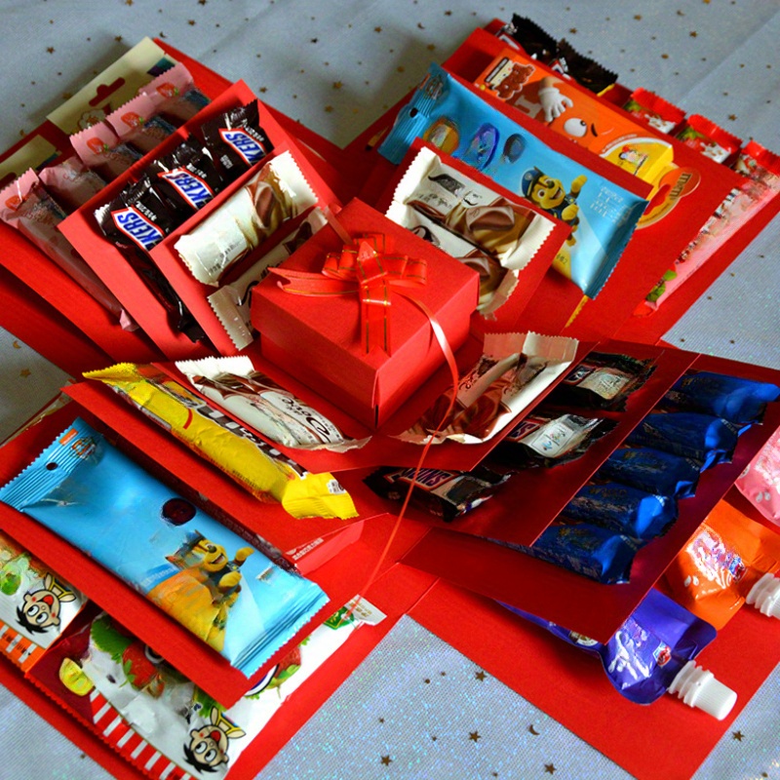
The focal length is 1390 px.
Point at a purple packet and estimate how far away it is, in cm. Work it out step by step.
Pixel: (654, 655)
Opposite edges: (502, 604), (736, 696)
Size in the image = √((736 − 502)² + (696 − 604)²) = 251 px
Real size ≈ 11.9 cm
Distance = focal length × real size / size in the image = 1390 × 11.9 / 251 = 65.9 cm
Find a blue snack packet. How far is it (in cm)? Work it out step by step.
Pixel: (524, 174)
Opposite edges: (414, 94), (625, 246)
Size in the image = √((625 − 414)² + (246 − 94)²) = 260 px
Real size ≈ 14.1 cm
Distance = focal length × real size / size in the image = 1390 × 14.1 / 260 = 75.4 cm
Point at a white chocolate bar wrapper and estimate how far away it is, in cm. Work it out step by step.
Pixel: (265, 404)
Opposite edges: (181, 361), (351, 448)
Size in the image = √((351 − 181)² + (448 − 361)²) = 191 px
Real size ≈ 9.4 cm
Distance = focal length × real size / size in the image = 1390 × 9.4 / 191 = 68.4 cm
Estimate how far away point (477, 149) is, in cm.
76.9
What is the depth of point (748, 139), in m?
0.864
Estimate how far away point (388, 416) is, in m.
0.700
